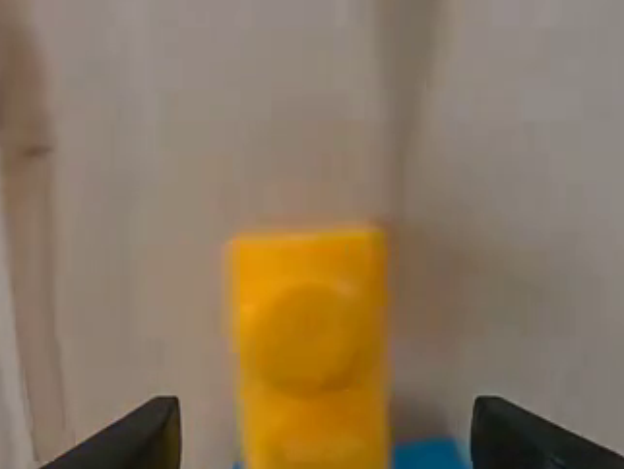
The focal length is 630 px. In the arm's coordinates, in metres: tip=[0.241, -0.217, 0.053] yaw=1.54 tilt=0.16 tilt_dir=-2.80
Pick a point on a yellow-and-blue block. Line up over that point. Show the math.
Yellow-and-blue block: pixel (320, 421)
Going straight down, the gripper lands at: (331, 396)
Offset right in the picture ≈ -0.003 m
Offset up in the picture ≈ -0.005 m
Picture right, in the arm's axes = (cos(yaw), sin(yaw)) = (cos(1.54), sin(1.54)) = (0.031, 1.000)
Picture up, in the arm's axes = (-sin(yaw), cos(yaw)) = (-1.000, 0.031)
Move = offset right · picture right + offset up · picture up = -0.003 · (0.031, 1.000) + (-0.005) · (-1.000, 0.031) = (0.005, -0.003) m
Target = tip + move = (0.241, -0.217) + (0.005, -0.003) = (0.246, -0.220) m
Length of the move = √(0.005² + (-0.003)²) = 0.006 m
Lined up to begin with (within 0.02 m)? 0.006 < 0.02, so yes
